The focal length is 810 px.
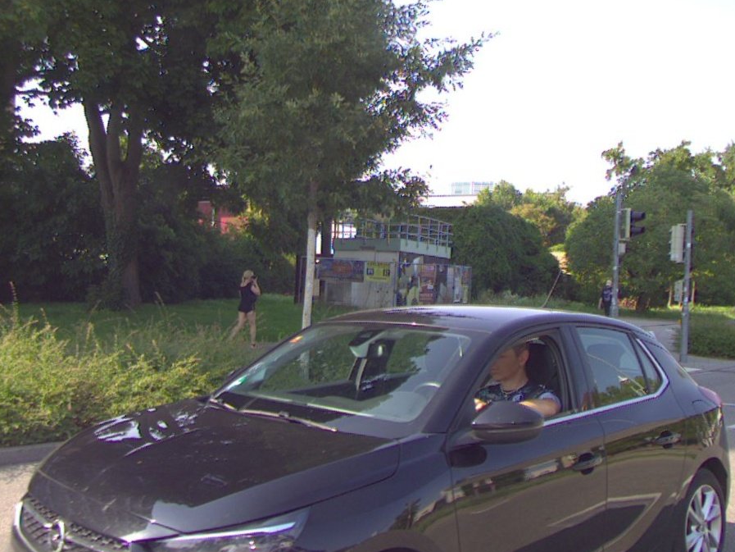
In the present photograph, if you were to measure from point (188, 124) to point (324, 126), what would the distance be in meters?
6.02

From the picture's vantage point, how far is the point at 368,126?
9881 millimetres

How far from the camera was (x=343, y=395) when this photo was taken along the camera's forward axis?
15.3 ft

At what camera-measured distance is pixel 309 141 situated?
32.6 ft

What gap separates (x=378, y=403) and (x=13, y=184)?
72.0 ft

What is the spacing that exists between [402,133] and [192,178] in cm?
673

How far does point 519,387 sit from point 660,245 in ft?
134

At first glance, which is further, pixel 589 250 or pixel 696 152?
pixel 696 152

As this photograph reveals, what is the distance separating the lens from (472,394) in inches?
188

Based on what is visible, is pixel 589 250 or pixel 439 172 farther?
pixel 589 250

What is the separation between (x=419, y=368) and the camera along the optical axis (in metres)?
4.90

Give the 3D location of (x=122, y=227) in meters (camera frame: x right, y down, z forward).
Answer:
(-6.66, -1.26, 21.45)

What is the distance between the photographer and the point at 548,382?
14.0 feet

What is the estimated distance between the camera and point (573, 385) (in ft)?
13.9

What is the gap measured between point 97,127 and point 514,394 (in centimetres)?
1973

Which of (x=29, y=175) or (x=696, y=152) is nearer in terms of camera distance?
(x=29, y=175)

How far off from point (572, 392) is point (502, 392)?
0.45 metres

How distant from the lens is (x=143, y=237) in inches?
983

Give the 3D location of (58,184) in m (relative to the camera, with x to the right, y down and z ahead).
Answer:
(-10.50, -2.98, 26.64)

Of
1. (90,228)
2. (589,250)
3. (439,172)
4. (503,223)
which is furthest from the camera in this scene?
(503,223)

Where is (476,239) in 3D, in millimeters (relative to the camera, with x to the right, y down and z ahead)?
(6201, -2018, 48771)

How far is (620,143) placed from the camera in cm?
6285

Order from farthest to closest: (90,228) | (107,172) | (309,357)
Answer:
1. (90,228)
2. (107,172)
3. (309,357)
